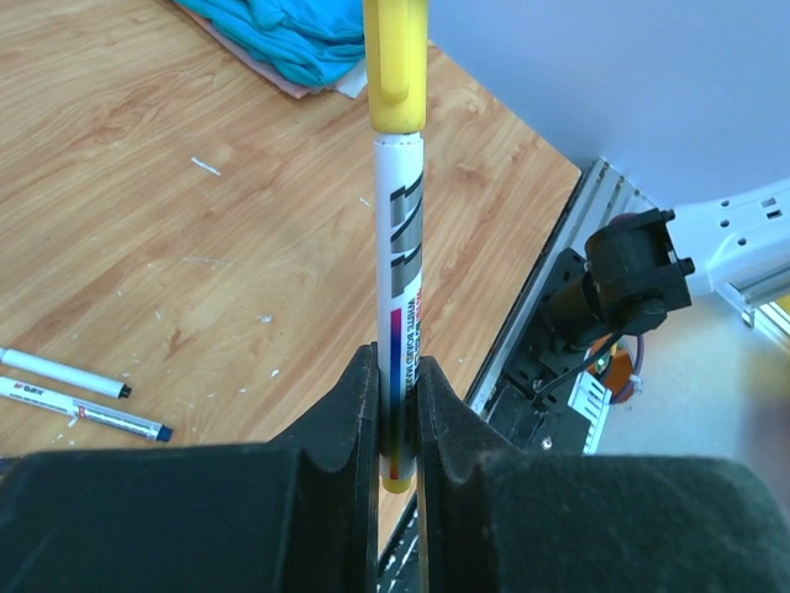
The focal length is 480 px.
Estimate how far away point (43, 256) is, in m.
0.32
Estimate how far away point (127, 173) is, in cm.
37.1
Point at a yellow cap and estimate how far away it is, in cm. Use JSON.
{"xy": [396, 24], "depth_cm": 7.9}
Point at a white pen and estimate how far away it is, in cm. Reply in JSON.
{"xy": [22, 361], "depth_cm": 28.4}
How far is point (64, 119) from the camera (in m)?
0.37
